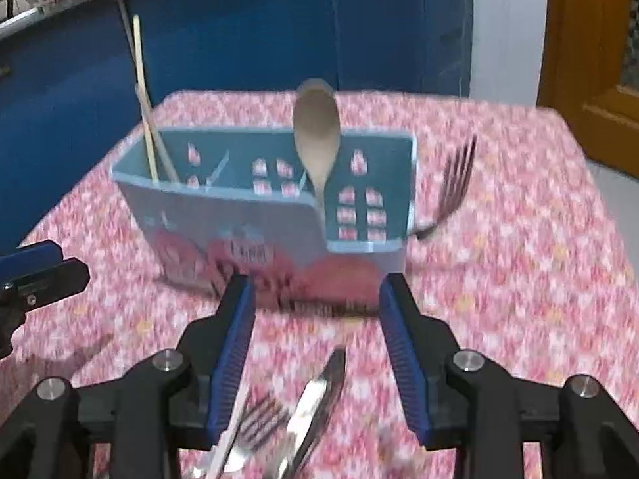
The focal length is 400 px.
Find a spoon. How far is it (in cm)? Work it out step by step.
Position in the image: (315, 114)
Opposite edges: (296, 150), (339, 146)
Apparent size = sqrt((339 - 296)^2 + (150 - 146)^2) = 43 px
True size ≈ 2.6 cm
Depth = focal length * true size / apparent size = 400 * 2.6 / 43 = 24.2 cm
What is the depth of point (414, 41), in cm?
116.1
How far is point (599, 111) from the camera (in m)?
1.163
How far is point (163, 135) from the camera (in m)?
0.283
